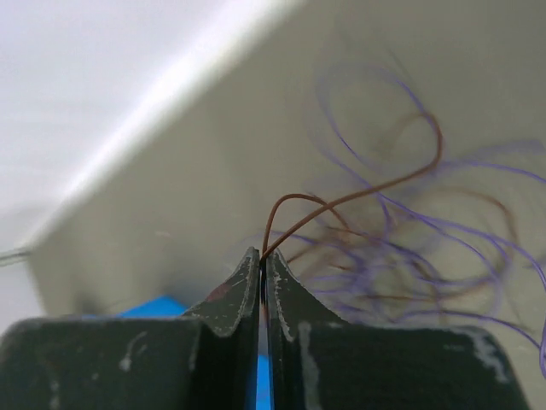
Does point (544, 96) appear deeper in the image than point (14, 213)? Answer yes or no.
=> no
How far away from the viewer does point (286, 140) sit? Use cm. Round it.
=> 33
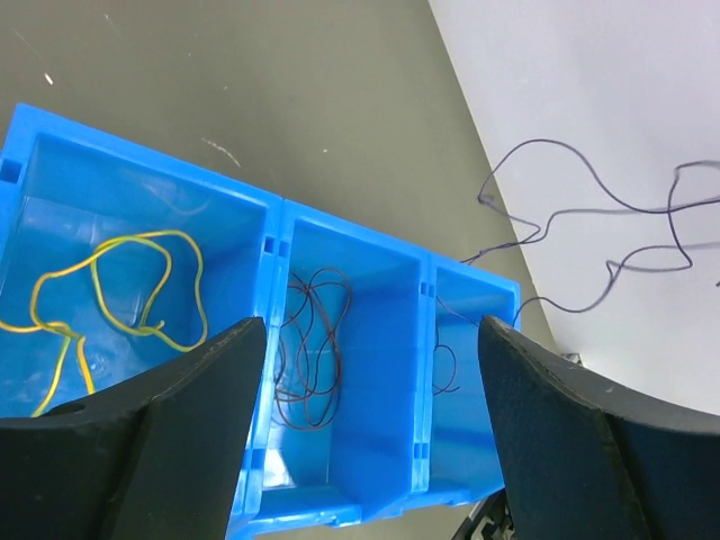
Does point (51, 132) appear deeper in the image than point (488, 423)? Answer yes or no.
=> no
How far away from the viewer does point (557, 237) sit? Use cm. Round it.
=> 71
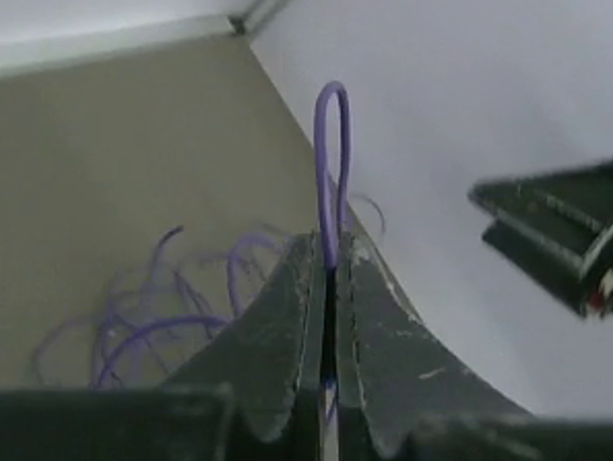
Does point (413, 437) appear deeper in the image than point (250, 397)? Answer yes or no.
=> no
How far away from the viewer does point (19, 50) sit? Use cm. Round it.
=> 68
